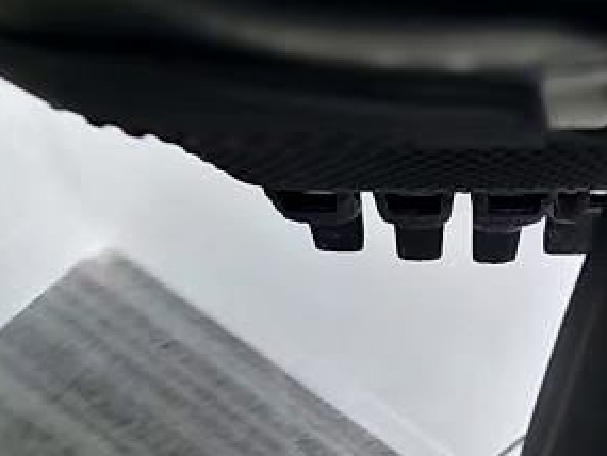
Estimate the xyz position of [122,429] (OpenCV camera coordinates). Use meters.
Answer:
(-0.165, 0.186, 0.611)

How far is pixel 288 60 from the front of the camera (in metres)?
0.057

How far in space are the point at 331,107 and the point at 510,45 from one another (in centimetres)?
1.7

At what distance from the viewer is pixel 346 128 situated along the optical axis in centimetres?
6.5

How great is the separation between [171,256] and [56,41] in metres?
0.546

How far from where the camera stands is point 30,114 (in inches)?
21.13

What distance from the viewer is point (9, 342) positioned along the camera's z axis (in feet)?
2.129

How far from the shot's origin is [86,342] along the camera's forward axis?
65.1 cm

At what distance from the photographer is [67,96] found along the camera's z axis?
7.0 centimetres

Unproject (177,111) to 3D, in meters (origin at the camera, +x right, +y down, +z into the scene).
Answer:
(-0.011, -0.010, 0.067)

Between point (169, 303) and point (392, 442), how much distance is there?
0.855 feet

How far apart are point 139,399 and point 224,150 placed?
0.592 metres

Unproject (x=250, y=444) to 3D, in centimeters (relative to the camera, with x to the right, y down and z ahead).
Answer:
(-5.3, 20.4, 60.3)

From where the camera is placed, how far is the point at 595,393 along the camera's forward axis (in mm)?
51

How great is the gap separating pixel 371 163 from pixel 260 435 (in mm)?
575

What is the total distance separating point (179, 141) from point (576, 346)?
47mm

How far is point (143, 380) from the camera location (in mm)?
633

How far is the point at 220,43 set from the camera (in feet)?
0.191
